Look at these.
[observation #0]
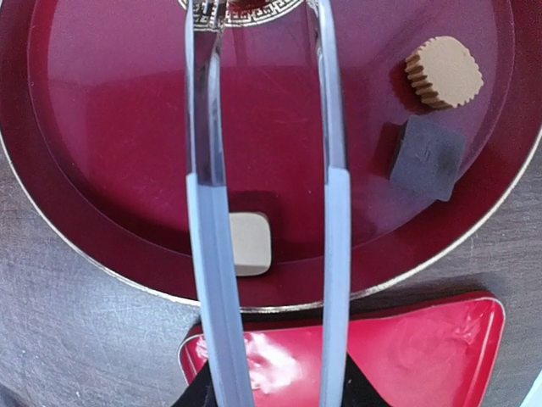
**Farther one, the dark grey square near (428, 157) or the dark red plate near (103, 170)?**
The dark red plate is deeper.

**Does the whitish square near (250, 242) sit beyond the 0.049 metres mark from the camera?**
yes

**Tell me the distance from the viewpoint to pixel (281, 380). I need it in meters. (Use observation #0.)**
Looks like 0.142 metres.

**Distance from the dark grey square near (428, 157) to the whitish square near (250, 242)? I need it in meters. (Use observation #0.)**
Roughly 0.077 metres.

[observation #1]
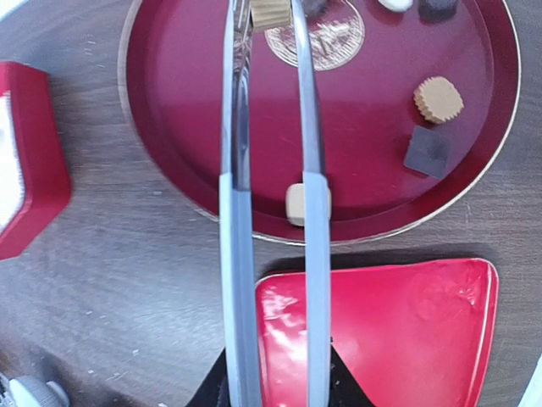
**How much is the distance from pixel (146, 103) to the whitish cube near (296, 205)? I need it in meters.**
Roughly 0.141 metres.

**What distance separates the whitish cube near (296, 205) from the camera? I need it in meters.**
Approximately 0.182 metres.

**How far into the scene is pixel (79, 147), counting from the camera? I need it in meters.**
Approximately 0.232 metres.

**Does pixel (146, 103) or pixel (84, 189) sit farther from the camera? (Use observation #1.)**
pixel (84, 189)

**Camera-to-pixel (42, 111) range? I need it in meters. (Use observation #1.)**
It's 0.222 metres away.

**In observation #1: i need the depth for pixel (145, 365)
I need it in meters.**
That's 0.232 metres.

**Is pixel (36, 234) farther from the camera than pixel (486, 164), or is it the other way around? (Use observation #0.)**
It's pixel (36, 234).

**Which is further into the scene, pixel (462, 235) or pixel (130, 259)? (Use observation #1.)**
Pixel (130, 259) is deeper.

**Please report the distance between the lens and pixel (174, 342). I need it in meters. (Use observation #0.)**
Pixel (174, 342) sits about 0.144 metres away.

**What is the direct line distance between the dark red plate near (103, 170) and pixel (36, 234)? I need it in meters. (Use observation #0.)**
It's about 0.079 metres.

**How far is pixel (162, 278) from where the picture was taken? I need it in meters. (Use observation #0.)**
Depth: 0.114 metres.

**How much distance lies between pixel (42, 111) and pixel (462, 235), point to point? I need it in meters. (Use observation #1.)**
About 0.399 metres apart.

